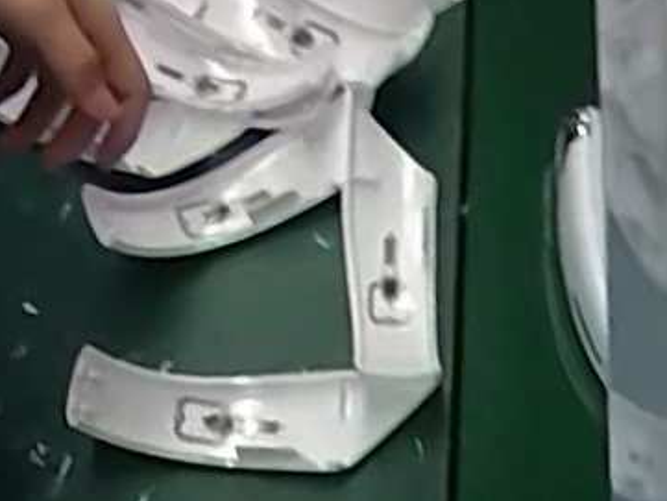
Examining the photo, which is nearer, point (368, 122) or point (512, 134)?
point (368, 122)

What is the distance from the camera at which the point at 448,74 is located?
25.99 inches

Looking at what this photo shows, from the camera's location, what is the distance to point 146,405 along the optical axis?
54.9 cm

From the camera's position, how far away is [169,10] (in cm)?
65.2

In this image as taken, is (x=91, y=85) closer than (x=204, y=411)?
Yes

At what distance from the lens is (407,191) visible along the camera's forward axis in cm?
61.4

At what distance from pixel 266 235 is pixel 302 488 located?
0.478 ft

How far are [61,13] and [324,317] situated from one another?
227 millimetres

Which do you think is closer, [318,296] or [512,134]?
[318,296]

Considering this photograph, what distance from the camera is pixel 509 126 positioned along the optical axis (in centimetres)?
86.0

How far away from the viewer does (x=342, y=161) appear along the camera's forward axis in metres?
0.613

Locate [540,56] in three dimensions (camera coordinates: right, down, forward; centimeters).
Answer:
(16.7, -15.7, 86.4)

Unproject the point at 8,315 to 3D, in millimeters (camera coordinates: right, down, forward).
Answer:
(-184, 37, 601)

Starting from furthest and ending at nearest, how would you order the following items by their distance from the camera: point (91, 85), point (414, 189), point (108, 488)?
1. point (414, 189)
2. point (108, 488)
3. point (91, 85)

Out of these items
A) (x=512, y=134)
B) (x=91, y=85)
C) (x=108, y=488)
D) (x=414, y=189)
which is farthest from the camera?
(x=512, y=134)

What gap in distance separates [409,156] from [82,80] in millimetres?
226

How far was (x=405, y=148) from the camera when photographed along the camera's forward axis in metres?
0.620

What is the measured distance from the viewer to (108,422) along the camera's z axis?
0.529m

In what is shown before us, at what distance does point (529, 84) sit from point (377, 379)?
393 mm

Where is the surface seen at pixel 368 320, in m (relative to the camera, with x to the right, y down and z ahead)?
(0.019, 0.038, 0.579)

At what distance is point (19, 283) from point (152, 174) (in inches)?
3.86

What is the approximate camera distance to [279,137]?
620 mm

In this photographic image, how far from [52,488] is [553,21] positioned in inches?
21.13
